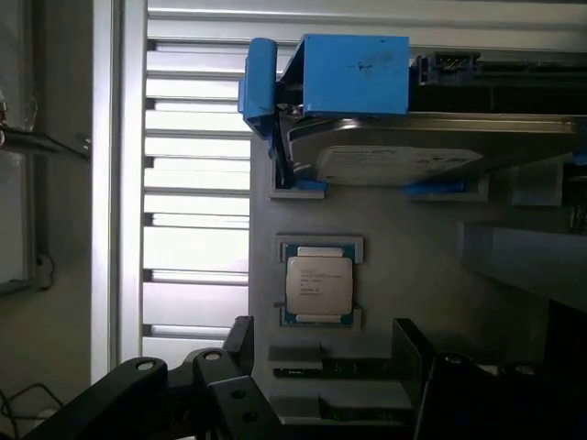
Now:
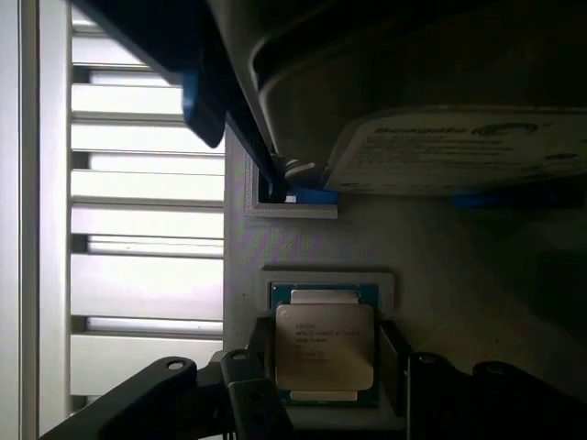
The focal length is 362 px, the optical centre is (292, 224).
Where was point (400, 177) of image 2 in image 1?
[357, 168]
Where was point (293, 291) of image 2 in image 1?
[299, 248]
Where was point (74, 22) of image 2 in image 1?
[148, 68]
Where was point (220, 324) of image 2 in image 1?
[246, 274]
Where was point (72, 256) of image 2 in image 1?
[145, 228]
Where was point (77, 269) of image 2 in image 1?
[147, 237]
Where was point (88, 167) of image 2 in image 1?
[154, 167]
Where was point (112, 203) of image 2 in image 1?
[172, 191]
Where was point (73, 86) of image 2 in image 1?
[146, 112]
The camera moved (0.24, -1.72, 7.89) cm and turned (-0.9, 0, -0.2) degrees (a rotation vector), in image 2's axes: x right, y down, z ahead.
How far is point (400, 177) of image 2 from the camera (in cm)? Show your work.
Match in image 1: (357, 168)
Lens distortion: small
Without the rotation = (357, 168) rotated by (0.9, 0, 0.2) degrees = (357, 162)
Parallax in x = 357 - 400 = -43 px
Pixels from centre = 357 - 292 = 65 px
Depth = (focal length * move right - pixels from centre * move ahead) / parallax = (362 * 0.24 - 65 * 7.89) / (-43) = (86.88 - 512.85) / (-43) = -425.97 / (-43) = 9.9 cm
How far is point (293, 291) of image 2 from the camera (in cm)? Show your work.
Match in image 1: (299, 248)
Lens distortion: small
Without the rotation = (299, 248) rotated by (0.9, 0, 0.2) degrees = (299, 242)
Parallax in y = 242 - 291 = -49 px
Pixels from centre = 242 - 224 = 18 px
Depth = (focal length * move down - pixels from centre * move ahead) / parallax = (362 * (-1.72) - 18 * 7.89) / (-49) = (-622.64 - 142.02) / (-49) = -764.66 / (-49) = 15.6 cm
